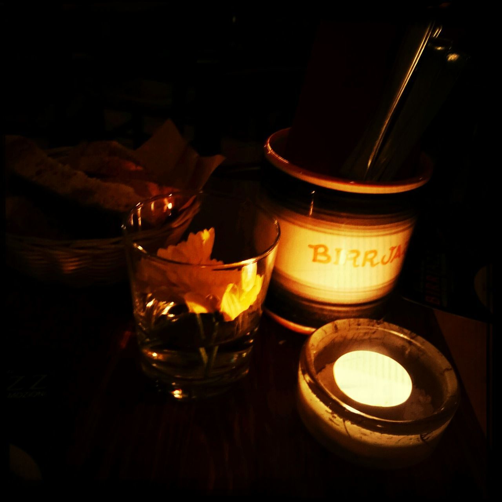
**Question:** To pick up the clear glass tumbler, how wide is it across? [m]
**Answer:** The clear glass tumbler is approximately 0.074 metres in width.

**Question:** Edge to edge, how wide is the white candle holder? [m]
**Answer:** The physical width of the white candle holder comes out to 0.080 metres.

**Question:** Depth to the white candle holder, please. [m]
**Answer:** From where the picture was taken, the white candle holder is about 0.314 metres away.

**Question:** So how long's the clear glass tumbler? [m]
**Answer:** The estimated length of the clear glass tumbler is 0.111 metres.

